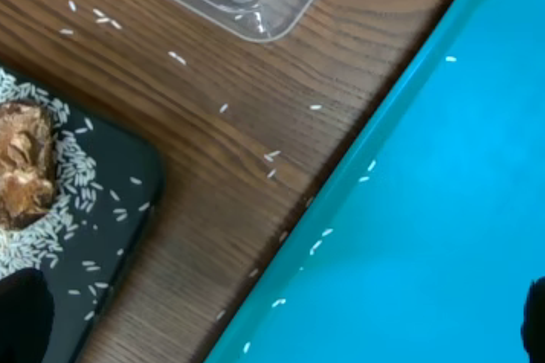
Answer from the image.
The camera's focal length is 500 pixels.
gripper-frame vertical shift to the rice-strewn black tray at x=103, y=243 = Down by 4in
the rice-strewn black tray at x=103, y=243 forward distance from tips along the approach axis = 6in
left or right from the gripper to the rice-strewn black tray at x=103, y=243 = Left
